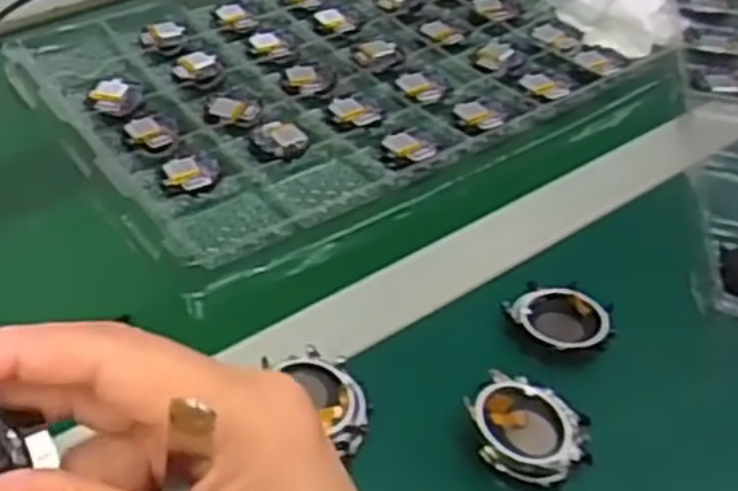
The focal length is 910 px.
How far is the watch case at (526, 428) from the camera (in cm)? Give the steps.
Opposite edges: (464, 397), (566, 479)
Physical span ≈ 6.2 cm
Span in the image = √((566 - 464)² + (479 - 397)²) = 131 px
Depth = focal length × physical span / span in the image = 910 × 6.2 / 131 = 43.1 cm
